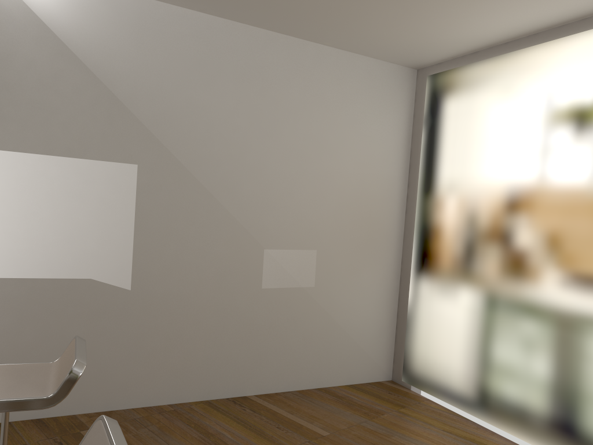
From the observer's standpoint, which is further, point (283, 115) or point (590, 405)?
point (283, 115)

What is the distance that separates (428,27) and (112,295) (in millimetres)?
2797

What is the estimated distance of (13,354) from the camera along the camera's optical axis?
10.3ft

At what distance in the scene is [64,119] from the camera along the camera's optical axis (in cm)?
320

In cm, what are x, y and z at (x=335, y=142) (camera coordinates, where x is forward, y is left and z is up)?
(415, -31, 65)

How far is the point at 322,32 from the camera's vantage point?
3776 millimetres

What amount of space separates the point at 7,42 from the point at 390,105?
9.39 feet

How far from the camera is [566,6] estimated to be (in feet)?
9.93

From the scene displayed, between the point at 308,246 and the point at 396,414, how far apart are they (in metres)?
1.41

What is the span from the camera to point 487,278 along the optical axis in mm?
3683

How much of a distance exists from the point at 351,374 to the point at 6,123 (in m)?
3.17

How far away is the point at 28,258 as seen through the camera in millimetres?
3146

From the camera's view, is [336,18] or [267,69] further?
[267,69]

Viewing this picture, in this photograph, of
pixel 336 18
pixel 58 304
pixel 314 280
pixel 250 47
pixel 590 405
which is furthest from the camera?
pixel 314 280

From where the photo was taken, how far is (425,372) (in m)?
4.17

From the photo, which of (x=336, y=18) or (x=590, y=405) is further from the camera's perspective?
(x=336, y=18)

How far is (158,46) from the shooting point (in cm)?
345

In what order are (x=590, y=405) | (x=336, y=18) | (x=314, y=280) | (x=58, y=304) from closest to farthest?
1. (x=590, y=405)
2. (x=58, y=304)
3. (x=336, y=18)
4. (x=314, y=280)

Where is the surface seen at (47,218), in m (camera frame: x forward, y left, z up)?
(3.18, 1.55, 0.03)

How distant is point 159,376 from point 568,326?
8.80 ft

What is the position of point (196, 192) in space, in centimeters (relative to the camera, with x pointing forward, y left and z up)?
(363, 71, 21)

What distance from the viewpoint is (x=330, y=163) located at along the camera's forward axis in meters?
4.14

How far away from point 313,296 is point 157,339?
1.26 metres
